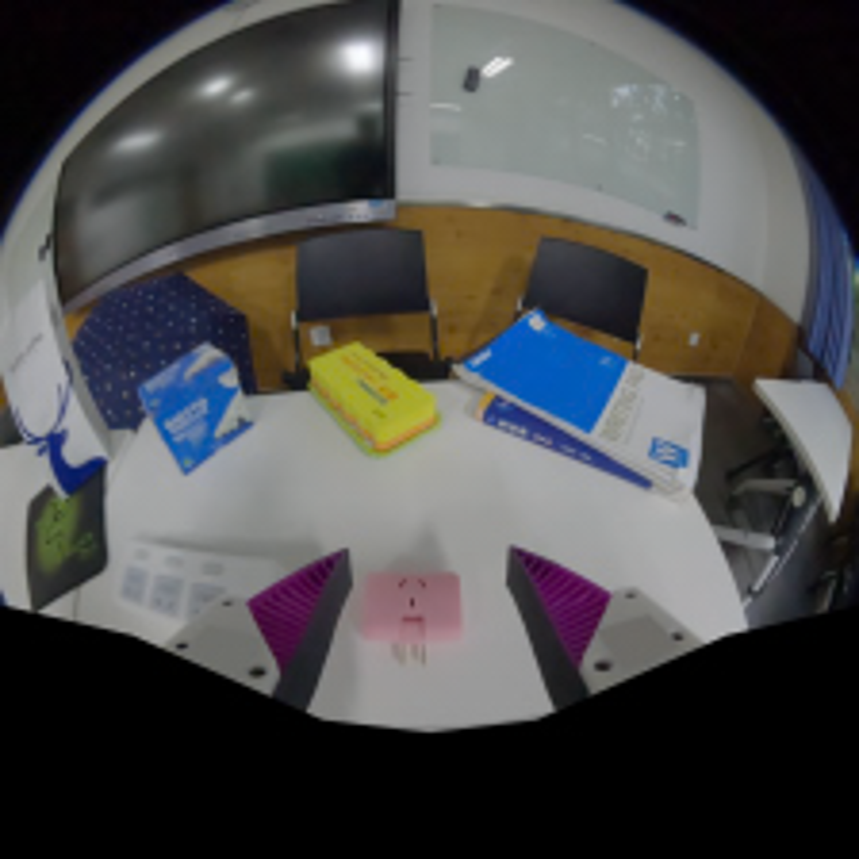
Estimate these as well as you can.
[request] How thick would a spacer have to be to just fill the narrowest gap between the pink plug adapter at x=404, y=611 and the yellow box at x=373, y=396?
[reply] 126mm
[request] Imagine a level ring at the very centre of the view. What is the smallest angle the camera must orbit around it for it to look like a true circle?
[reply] 48 deg
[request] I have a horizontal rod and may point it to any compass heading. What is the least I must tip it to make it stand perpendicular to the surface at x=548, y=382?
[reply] 87 deg
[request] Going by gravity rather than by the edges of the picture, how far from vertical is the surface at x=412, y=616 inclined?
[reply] 83 deg
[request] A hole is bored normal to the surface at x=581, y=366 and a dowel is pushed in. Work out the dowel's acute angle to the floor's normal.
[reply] 4 deg
